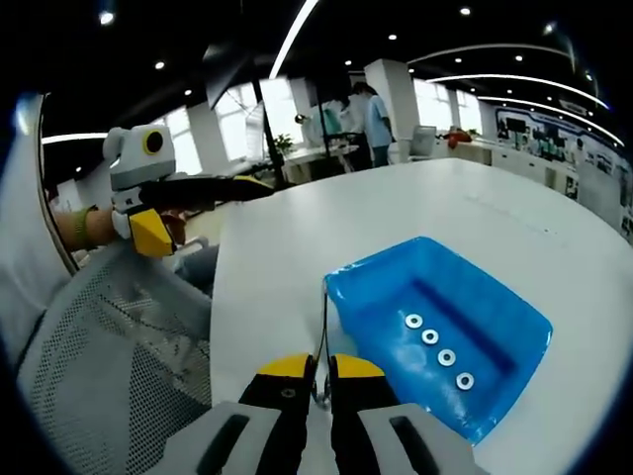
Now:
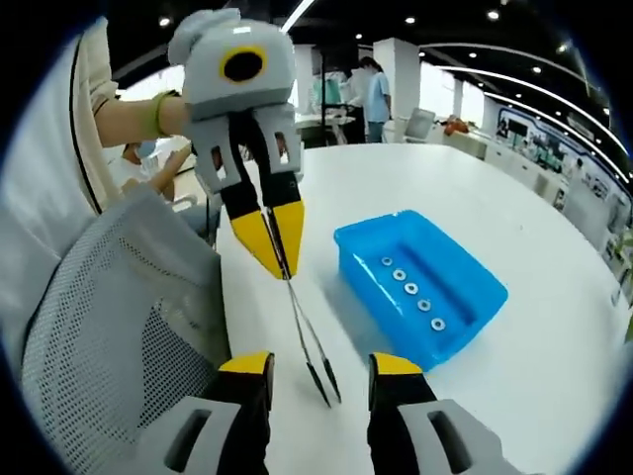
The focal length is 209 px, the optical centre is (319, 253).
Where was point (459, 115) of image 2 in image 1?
[459, 125]
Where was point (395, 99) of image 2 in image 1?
[394, 120]
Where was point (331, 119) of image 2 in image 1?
[336, 149]
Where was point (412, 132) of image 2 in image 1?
[417, 150]
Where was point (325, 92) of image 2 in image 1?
[325, 123]
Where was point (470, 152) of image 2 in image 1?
[476, 160]
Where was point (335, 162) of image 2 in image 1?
[339, 193]
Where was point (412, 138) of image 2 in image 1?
[418, 156]
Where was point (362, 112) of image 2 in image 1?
[365, 138]
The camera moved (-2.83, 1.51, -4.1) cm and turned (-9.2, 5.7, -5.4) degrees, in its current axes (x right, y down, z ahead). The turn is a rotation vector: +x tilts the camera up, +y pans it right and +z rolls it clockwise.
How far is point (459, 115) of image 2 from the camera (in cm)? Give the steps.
Match in image 1: (459, 125)
Lens distortion: too large to triangulate
Depth ~ 365.3 cm
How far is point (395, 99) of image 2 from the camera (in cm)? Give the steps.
Match in image 1: (394, 120)
Lens distortion: too large to triangulate
Depth ~ 273.7 cm
